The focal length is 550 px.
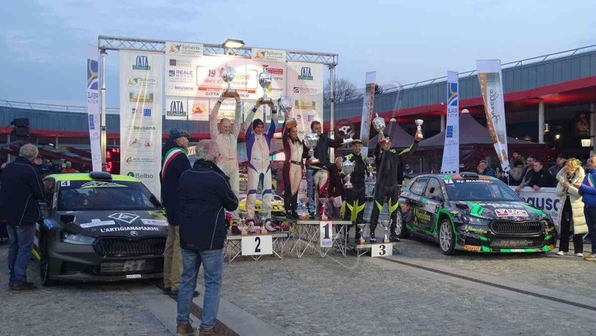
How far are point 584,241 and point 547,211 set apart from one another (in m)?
1.20

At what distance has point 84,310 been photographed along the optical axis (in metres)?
6.50

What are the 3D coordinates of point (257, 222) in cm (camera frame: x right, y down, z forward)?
(-79, 107, 1073)

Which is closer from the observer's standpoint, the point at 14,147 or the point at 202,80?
the point at 202,80

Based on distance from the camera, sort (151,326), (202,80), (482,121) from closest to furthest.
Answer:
(151,326) < (202,80) < (482,121)

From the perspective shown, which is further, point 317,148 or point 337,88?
point 337,88

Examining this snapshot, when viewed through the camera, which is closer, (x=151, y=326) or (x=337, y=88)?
(x=151, y=326)

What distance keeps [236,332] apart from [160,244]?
2.66 meters

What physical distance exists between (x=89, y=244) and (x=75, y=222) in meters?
0.53

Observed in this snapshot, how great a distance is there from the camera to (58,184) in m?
8.79

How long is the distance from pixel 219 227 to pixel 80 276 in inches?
124

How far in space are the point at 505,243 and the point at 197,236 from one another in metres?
6.87

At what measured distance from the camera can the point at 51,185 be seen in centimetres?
895

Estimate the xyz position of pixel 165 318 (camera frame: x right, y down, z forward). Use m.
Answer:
(-1.49, 1.69, 6.18)

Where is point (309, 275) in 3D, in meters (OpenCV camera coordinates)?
(0.18, 1.68, 8.61)

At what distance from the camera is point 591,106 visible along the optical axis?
1055 inches

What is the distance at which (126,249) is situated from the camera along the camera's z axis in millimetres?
7477

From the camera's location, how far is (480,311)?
6.30 metres

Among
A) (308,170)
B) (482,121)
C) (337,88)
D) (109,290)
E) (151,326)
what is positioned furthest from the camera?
(337,88)

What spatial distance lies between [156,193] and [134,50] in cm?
416

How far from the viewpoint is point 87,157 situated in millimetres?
32344

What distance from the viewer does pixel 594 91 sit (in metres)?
22.5

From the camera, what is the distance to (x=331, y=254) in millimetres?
10867
